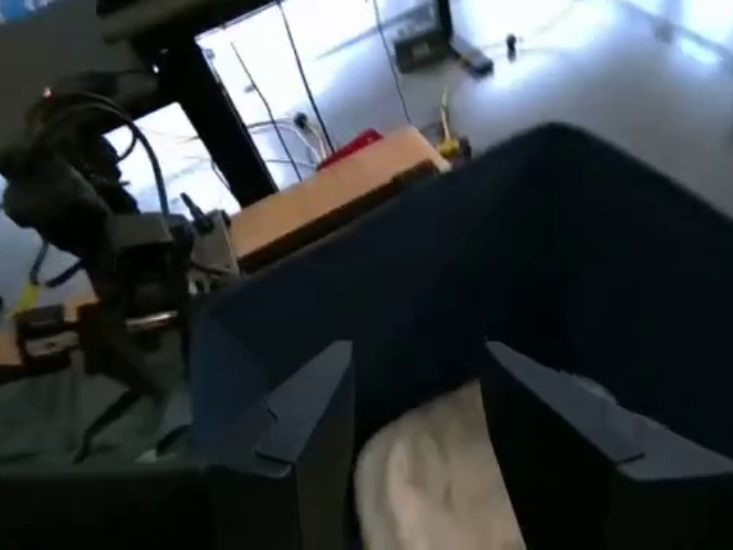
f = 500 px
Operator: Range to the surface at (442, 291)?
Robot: Depth: 15.1 inches.
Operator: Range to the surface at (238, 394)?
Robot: Depth: 12.2 inches.
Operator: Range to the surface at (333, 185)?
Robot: Depth: 29.3 inches.
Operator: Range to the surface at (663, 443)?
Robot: Depth: 2.4 inches.
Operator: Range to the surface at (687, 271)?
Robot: Depth: 10.0 inches.
